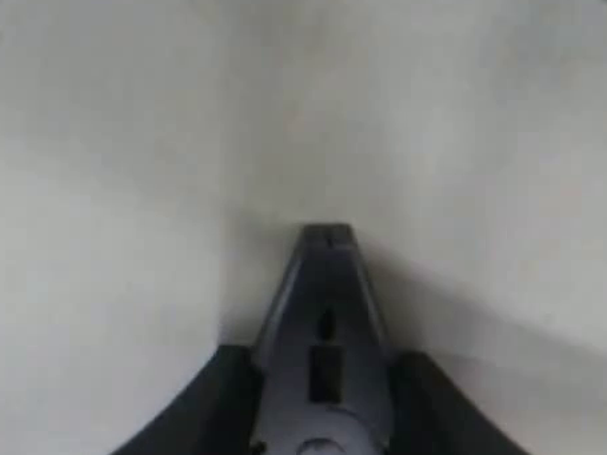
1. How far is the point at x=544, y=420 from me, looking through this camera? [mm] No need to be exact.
roughly 128 mm
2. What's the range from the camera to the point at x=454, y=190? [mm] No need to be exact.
roughly 103 mm
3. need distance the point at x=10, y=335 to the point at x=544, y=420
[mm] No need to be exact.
roughly 100 mm
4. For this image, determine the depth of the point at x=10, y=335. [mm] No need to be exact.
roughly 114 mm
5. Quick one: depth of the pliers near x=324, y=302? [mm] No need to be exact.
roughly 103 mm
